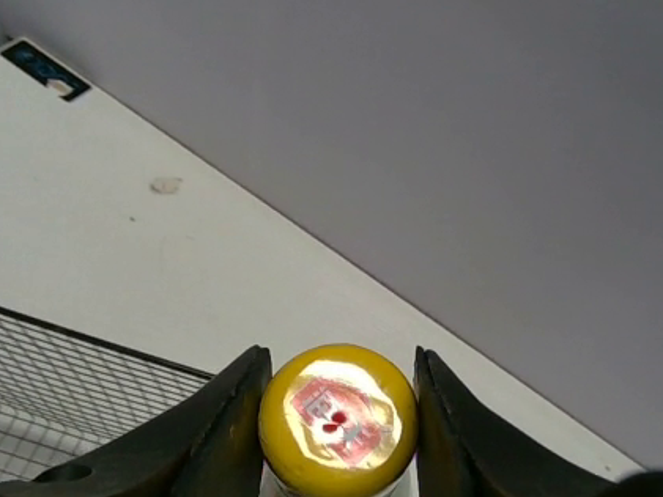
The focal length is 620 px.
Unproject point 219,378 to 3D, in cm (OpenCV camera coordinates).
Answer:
(-2.2, 2.6, 12.3)

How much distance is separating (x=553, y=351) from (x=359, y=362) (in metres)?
0.437

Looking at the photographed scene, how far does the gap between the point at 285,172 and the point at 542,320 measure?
0.271 metres

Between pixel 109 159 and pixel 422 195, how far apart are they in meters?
0.345

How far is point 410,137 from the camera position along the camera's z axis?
0.468 meters

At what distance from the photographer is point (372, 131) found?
48.9cm

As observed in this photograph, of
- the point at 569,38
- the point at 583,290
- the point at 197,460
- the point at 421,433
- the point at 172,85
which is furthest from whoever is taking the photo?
the point at 172,85

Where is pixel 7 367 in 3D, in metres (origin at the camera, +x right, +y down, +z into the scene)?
(-0.213, 0.079, 0.412)

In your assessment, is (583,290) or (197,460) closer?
(197,460)

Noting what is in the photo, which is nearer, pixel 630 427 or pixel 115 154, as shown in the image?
pixel 630 427

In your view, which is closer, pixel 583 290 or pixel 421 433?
pixel 421 433

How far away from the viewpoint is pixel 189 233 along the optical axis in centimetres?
62.0

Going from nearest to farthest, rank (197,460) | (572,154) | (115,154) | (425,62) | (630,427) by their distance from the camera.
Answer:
(197,460), (572,154), (425,62), (630,427), (115,154)

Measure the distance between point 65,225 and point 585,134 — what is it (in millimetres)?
473

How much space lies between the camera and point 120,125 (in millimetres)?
686

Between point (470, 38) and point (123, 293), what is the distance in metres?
0.375

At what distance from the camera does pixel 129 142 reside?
2.213ft

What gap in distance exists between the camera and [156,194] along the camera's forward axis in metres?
0.641

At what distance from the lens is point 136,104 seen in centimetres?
68.6

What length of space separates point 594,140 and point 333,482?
327mm

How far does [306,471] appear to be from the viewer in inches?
4.42

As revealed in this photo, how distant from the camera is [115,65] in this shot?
662mm

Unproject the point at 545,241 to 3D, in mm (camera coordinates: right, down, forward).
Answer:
(158, -5, 447)
